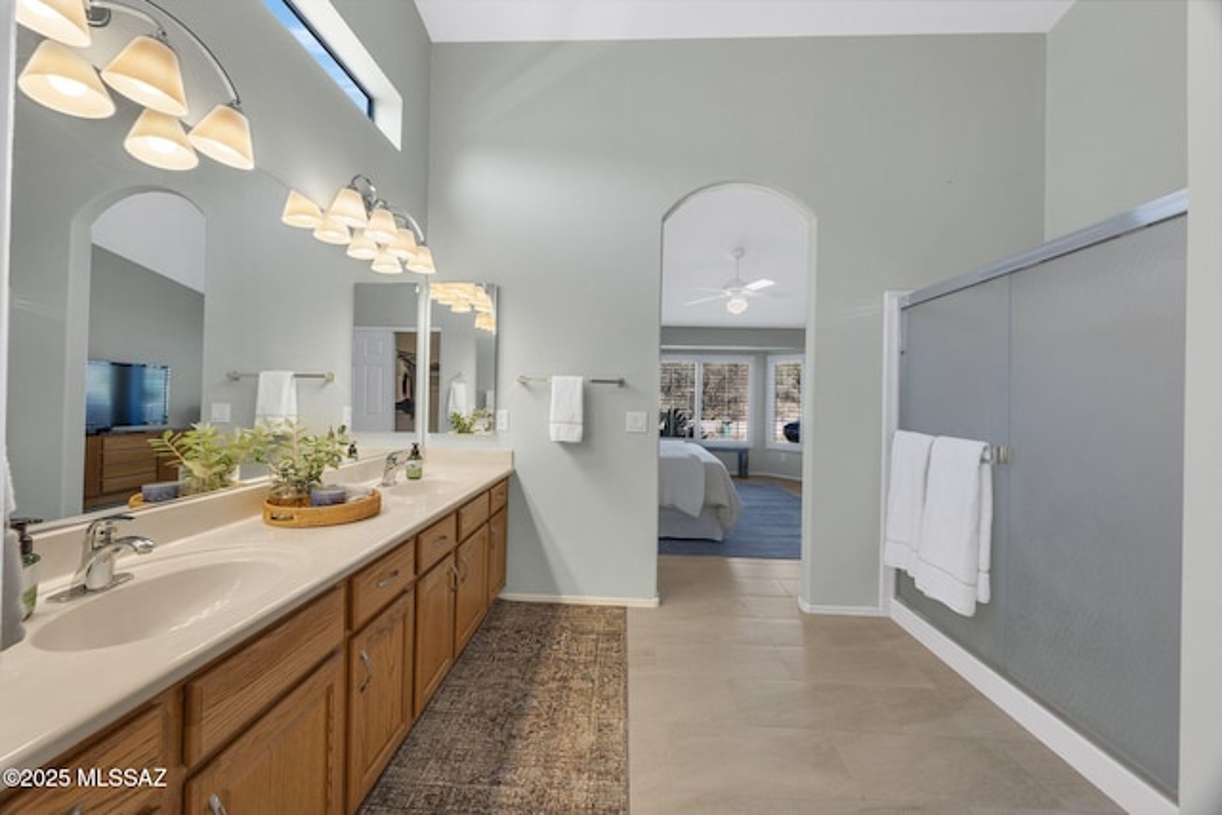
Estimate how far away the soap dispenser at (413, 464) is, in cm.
243.4
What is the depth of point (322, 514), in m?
1.543
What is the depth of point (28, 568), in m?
0.892
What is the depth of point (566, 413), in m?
2.750
